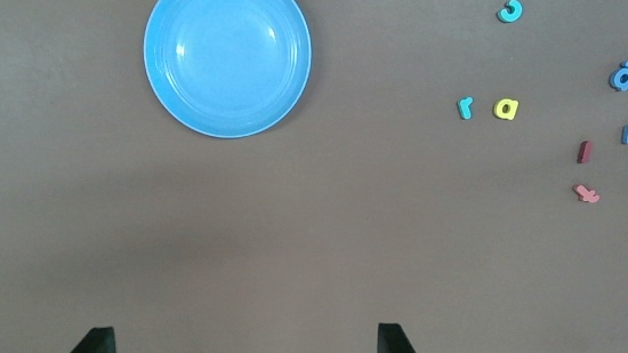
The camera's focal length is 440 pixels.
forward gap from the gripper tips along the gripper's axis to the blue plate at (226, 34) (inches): 15.1
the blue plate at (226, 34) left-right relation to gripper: left
